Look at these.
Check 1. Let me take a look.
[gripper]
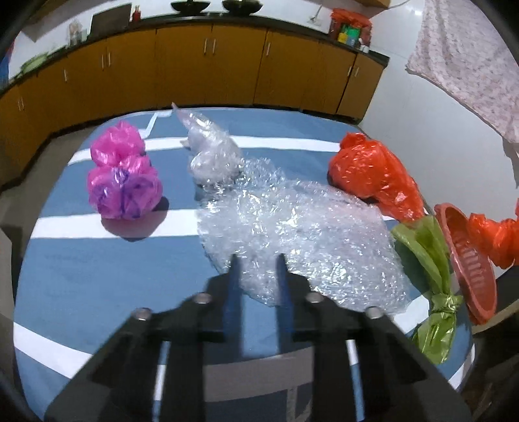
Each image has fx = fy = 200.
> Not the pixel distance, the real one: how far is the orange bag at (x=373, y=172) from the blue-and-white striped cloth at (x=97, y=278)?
Straight line: 11.0 inches.
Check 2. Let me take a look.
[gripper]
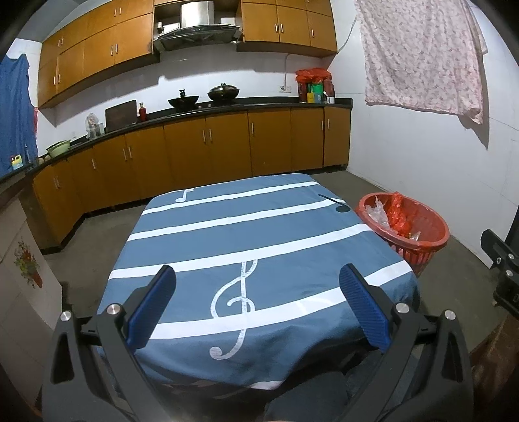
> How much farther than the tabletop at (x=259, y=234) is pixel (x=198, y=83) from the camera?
Around 54.7 inches deeper.
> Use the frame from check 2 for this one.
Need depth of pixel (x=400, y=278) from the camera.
10.0 inches.
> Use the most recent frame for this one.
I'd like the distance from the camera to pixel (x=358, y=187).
Looks like 70.0 inches.
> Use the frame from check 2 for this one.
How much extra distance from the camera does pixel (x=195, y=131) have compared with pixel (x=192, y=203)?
Estimated 39.7 inches.
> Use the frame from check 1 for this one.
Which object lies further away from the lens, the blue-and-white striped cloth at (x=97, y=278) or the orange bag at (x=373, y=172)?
The orange bag, by depth.
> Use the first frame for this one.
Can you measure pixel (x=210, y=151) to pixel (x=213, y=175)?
Roughly 0.9 inches in a straight line.
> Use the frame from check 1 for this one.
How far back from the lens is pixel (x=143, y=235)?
5.9 inches, roughly.
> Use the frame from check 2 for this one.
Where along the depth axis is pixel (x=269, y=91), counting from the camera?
Maybe 80.5 inches.
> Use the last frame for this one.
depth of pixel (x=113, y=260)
That's 41.7 inches.
